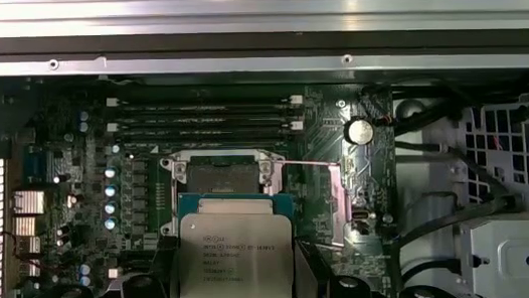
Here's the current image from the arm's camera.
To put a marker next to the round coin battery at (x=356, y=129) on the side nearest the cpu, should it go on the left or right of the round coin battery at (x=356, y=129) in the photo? left
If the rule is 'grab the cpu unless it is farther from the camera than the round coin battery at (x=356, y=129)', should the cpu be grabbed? yes
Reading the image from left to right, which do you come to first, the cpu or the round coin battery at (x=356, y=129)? the cpu
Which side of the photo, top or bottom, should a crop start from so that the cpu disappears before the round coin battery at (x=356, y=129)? bottom
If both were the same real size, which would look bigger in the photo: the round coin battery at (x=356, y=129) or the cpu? the cpu
